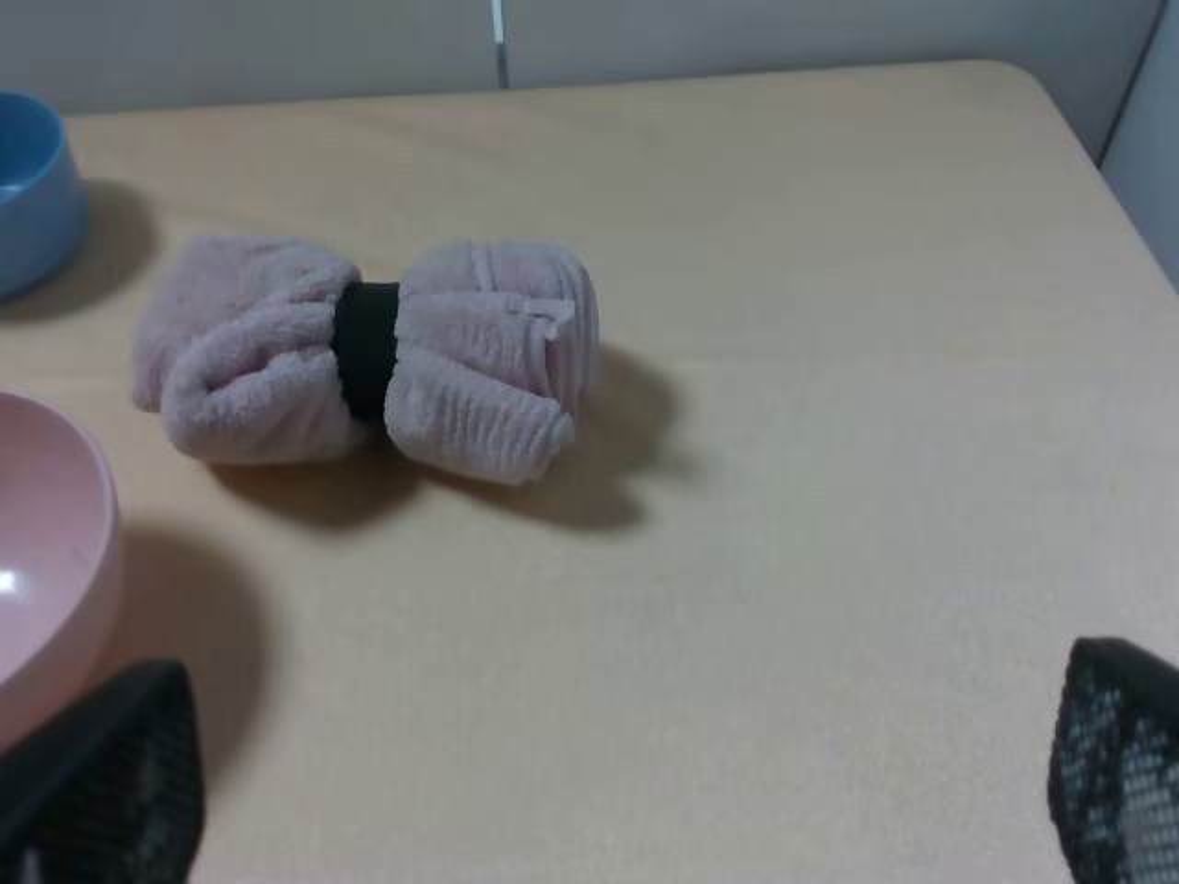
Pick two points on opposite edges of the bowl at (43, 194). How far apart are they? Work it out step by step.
True size ≈ 8.6 cm
Edges: (44, 104), (44, 279)
Size in pixels = 279 - 104 = 175 px
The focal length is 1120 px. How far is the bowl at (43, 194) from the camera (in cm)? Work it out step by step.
Depth = focal length · true size / size in pixels = 1120 · 8.6 / 175 = 55.0 cm
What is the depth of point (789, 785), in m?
0.390
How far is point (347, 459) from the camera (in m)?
0.483
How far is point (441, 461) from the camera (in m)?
0.443
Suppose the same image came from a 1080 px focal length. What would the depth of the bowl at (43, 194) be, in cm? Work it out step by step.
Depth = focal length · true size / size in pixels = 1080 · 8.6 / 175 = 53.1 cm
